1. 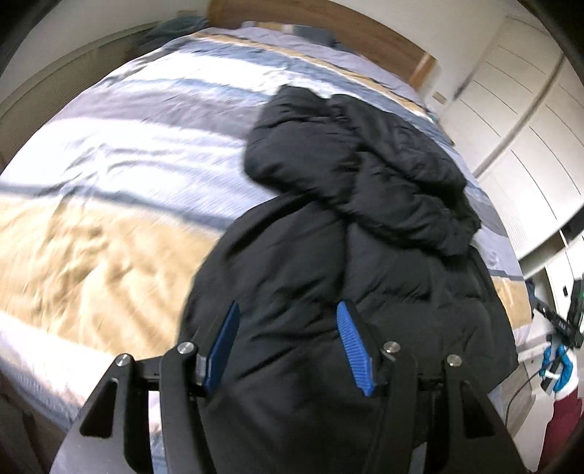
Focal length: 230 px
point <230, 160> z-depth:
11.8 inches
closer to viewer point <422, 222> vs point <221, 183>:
point <422, 222>
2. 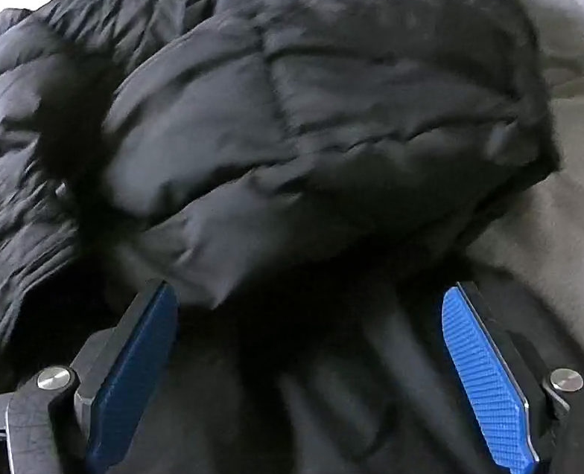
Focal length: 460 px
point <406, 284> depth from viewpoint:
7.3 inches
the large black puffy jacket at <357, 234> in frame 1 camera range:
8.8 inches
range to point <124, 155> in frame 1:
9.7 inches
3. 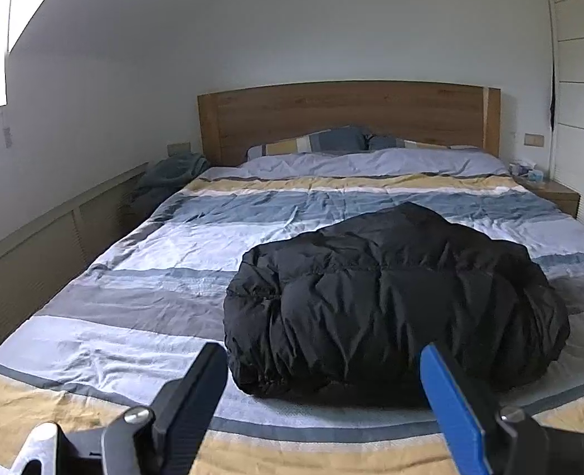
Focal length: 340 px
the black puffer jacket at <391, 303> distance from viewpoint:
16.3 inches
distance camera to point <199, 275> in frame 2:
6.7 inches
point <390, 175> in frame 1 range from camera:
9.8 inches
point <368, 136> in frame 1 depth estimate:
10.7 inches
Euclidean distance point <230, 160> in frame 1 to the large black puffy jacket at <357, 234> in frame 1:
8.0 inches
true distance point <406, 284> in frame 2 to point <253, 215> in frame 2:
2.7 inches
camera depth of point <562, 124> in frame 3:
62.3 inches
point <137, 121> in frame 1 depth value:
11.3 inches
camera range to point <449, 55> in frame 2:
7.6 inches
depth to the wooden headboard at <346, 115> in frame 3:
71.0 inches
